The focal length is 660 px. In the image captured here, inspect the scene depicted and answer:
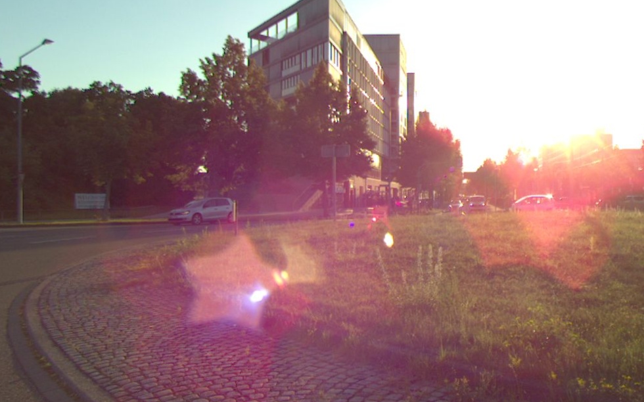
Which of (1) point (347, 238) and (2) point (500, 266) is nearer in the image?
(2) point (500, 266)

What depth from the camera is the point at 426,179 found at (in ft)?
229

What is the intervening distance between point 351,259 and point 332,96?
152 feet

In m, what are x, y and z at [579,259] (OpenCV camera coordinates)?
(4.28, 0.94, 10.46)

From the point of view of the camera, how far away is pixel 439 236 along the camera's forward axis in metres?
15.2

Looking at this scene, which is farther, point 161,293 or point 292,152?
point 292,152

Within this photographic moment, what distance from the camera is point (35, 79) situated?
76.5m

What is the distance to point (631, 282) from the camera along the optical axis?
317 inches

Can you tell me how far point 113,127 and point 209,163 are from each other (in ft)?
22.6

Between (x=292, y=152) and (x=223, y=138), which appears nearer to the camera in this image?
(x=223, y=138)

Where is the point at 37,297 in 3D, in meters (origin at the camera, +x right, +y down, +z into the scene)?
(-3.94, 1.30, 9.97)

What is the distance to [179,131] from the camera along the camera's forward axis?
47.1 metres

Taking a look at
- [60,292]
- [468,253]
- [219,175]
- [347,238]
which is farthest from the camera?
[219,175]

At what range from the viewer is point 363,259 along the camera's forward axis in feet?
37.4

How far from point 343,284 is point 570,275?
3.15 m

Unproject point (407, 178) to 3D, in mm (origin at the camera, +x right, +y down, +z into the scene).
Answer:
(10547, -2692, 78710)

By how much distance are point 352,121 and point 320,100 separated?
3.10 m

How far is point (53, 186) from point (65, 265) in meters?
58.9

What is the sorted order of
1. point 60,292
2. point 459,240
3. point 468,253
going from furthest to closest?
point 459,240, point 468,253, point 60,292

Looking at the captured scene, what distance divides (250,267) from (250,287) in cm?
230

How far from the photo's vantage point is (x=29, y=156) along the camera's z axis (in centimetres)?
5779

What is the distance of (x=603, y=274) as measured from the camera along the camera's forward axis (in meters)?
8.48

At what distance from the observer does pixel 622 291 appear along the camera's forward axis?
7.42 metres
